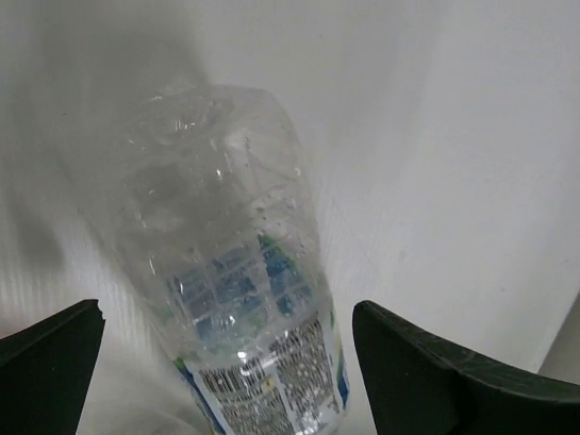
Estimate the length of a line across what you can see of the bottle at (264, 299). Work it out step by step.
Physical size ≈ 15.4 cm
Edge pixels: (150, 100), (335, 424)
Apparent size = √((335 − 150)² + (424 − 100)²) = 373 px
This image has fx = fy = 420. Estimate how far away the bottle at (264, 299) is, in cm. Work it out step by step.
Distance = focal length × physical size / apparent size = 420 × 15.4 / 373 = 17.3 cm
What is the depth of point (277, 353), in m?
0.156
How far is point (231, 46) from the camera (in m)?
0.156
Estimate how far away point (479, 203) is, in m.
0.280
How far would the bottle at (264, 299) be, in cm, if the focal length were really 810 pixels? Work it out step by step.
Distance = focal length × physical size / apparent size = 810 × 15.4 / 373 = 33.4 cm
